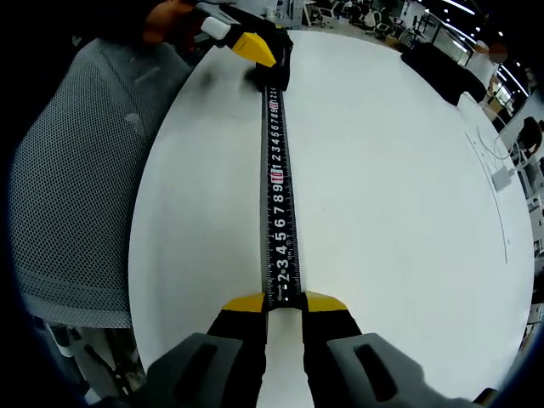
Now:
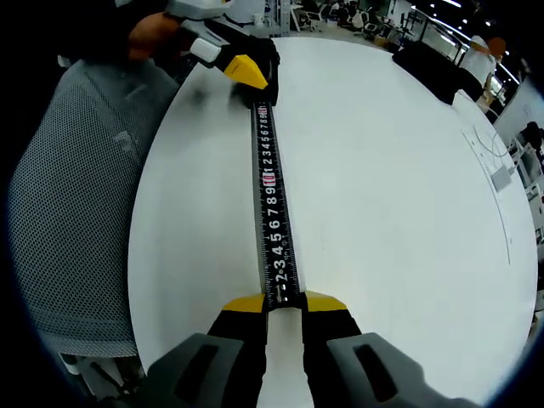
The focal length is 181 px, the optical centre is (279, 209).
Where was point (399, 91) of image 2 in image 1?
[406, 91]
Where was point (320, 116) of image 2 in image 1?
[328, 106]
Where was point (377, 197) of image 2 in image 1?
[378, 186]
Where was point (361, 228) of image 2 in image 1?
[361, 213]
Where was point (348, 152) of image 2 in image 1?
[353, 142]
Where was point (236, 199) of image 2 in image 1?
[243, 177]
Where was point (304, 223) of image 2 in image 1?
[307, 204]
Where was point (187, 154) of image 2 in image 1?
[197, 133]
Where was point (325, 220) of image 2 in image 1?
[327, 202]
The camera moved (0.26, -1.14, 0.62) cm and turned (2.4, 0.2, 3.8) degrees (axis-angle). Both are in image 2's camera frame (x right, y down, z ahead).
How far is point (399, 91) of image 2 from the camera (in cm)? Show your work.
Same point in image 1: (406, 91)
Lens distortion: too large to triangulate
Estimated depth ≈ 23.9 cm
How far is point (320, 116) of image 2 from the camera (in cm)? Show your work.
Same point in image 1: (328, 106)
Lens distortion: too large to triangulate
Estimated depth ≈ 19.7 cm
